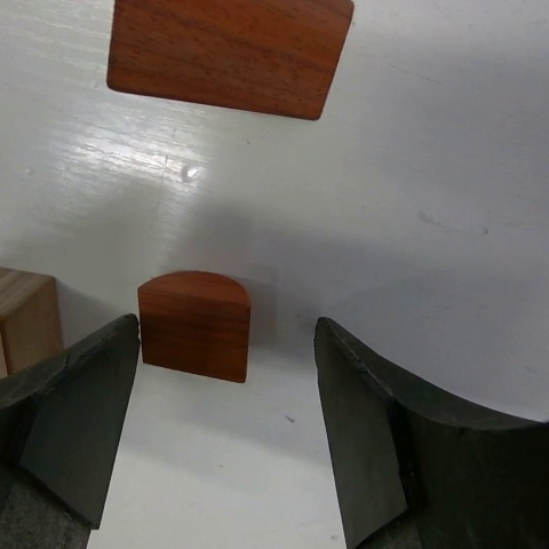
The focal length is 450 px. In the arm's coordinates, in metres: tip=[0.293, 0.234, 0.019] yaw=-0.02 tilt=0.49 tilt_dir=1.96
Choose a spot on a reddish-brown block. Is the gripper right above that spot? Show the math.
Reddish-brown block: pixel (195, 313)
Going straight down, the gripper lands at: (225, 327)
Offset right in the picture ≈ -0.007 m
Offset up in the picture ≈ 0.010 m
Picture right, in the arm's axes = (cos(yaw), sin(yaw)) = (cos(-0.02), sin(-0.02)) = (1.000, -0.020)
Picture up, in the arm's axes = (-sin(yaw), cos(yaw)) = (0.020, 1.000)
Move = offset right · picture right + offset up · picture up = -0.007 · (1.000, -0.020) + 0.010 · (0.020, 1.000) = (-0.007, 0.010) m
New position = tip + move = (0.293, 0.234) + (-0.007, 0.010) = (0.286, 0.244) m
Distance to move = √((-0.007)² + 0.010²) = 0.012 m
Lined up (within 0.02 m)? 0.012 < 0.02, so yes
